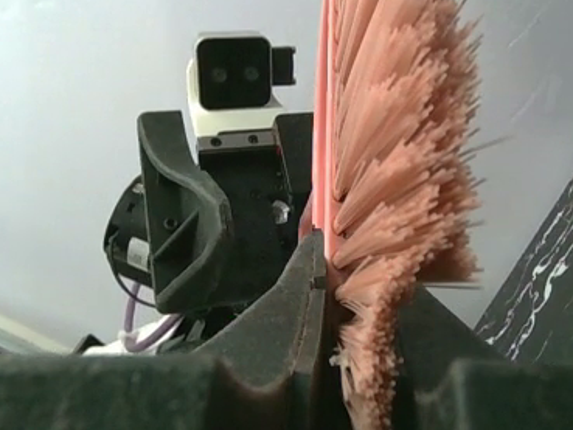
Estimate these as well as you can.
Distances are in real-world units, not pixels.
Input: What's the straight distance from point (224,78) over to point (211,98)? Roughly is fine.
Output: Approx. 13 mm.
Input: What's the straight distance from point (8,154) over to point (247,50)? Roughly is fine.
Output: Approx. 601 mm.
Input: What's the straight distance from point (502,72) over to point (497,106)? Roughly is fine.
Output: Approx. 43 mm.
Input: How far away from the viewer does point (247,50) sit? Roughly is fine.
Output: Approx. 345 mm.
